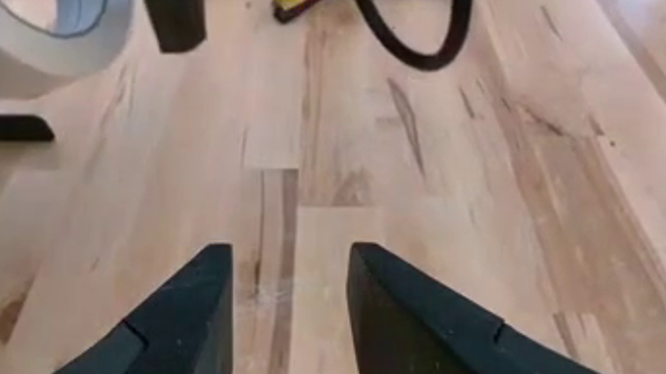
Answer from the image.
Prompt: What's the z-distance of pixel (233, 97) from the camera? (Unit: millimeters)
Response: 418

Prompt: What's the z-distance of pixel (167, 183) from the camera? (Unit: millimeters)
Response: 356

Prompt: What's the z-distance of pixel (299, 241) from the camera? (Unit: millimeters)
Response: 326

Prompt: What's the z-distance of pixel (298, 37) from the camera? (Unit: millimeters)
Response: 476

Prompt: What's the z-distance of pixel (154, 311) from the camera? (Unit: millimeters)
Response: 77

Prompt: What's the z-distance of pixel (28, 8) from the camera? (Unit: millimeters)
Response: 519

